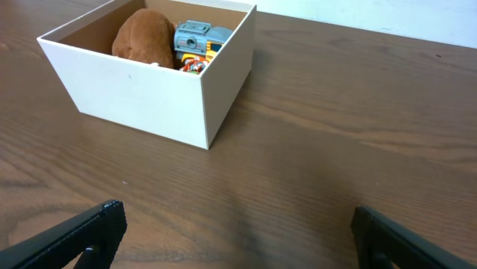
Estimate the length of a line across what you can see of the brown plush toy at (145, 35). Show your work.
Physical span ≈ 7.1 cm
Edge pixels: (119, 30), (172, 41)
Span in the image = sqrt((172 - 119)^2 + (41 - 30)^2) = 54 px
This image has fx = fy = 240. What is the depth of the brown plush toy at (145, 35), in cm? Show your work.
Depth = focal length * physical span / span in the image = 240 * 7.1 / 54 = 31.6 cm
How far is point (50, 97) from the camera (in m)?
0.34
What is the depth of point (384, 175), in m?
0.27
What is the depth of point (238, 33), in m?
0.28
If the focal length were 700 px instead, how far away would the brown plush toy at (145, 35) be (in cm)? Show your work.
Depth = focal length * physical span / span in the image = 700 * 7.1 / 54 = 92.0 cm
